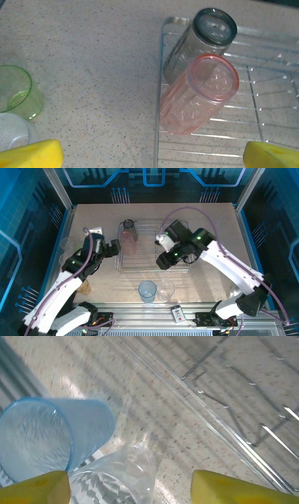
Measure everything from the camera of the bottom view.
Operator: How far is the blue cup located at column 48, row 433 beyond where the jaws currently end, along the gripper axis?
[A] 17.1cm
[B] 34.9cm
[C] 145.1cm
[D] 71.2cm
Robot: A
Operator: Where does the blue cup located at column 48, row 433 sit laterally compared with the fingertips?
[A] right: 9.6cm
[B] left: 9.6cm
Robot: B
